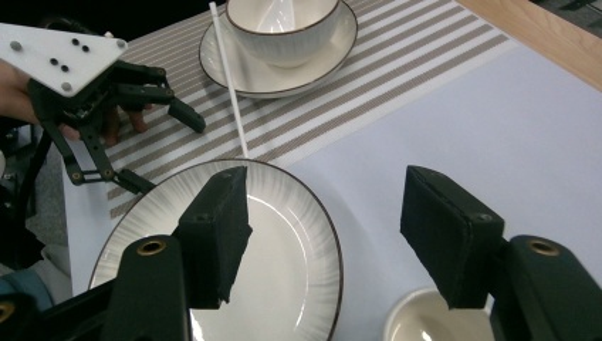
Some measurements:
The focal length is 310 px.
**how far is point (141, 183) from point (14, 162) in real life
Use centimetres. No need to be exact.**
Close to 143 cm.

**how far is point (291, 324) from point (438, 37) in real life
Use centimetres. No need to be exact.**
Close to 34 cm.

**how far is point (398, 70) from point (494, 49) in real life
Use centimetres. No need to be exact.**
Close to 11 cm.

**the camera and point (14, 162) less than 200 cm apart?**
Yes.

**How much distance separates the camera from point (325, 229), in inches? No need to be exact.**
Somewhere near 9 in.

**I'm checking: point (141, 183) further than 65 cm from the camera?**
No.

